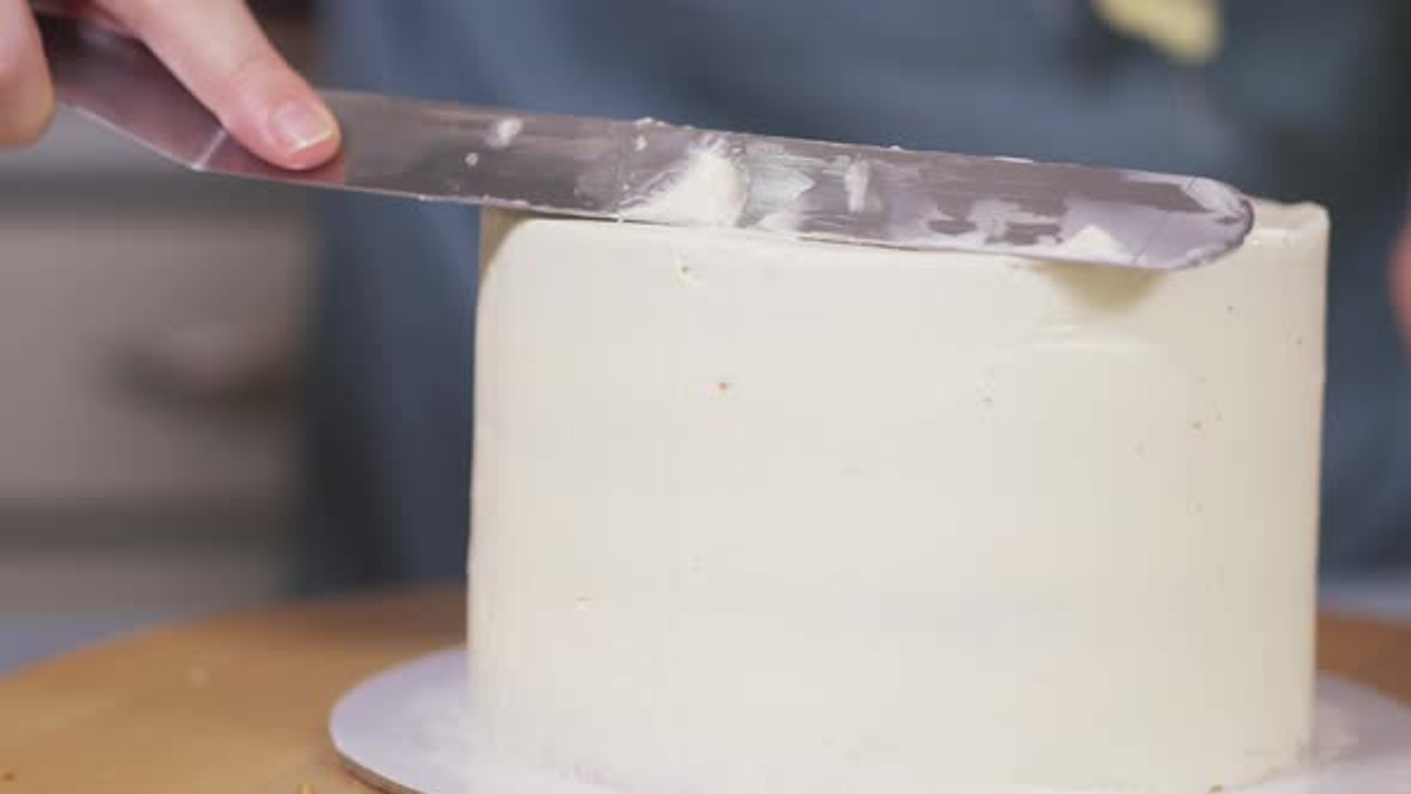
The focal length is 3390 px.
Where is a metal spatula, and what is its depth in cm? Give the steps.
Pixel: (675, 163)
Opposite edges: (63, 96), (1240, 240)
Apparent size = sqrt((1240 - 63)**2 + (240 - 96)**2) = 1186 px
True size ~ 23.0 cm
Depth = focal length * true size / apparent size = 3390 * 23.0 / 1186 = 65.7 cm
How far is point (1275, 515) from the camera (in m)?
0.676
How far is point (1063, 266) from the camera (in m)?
0.642
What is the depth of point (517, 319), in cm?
68.4
